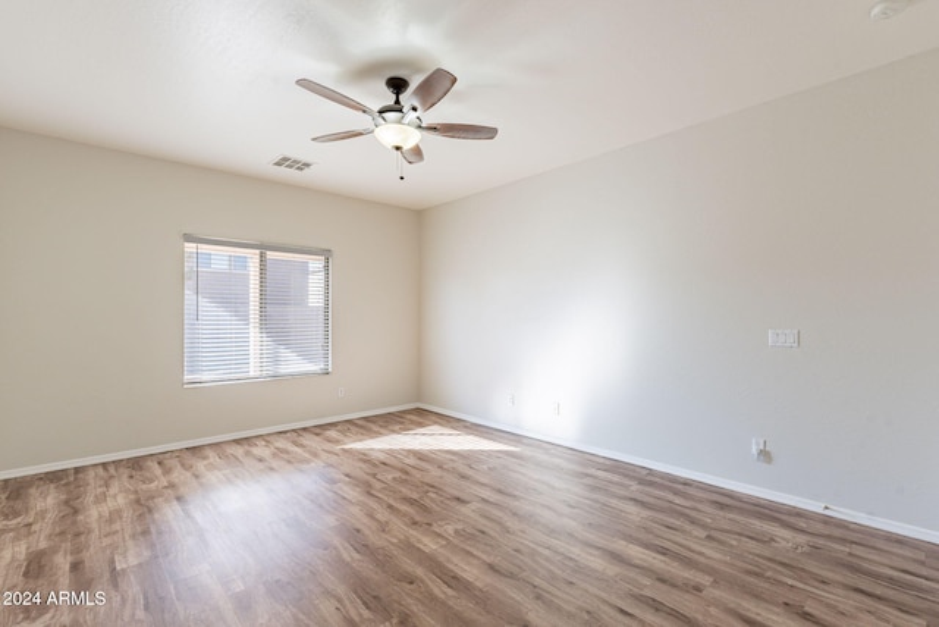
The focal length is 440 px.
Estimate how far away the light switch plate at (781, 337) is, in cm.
302.5
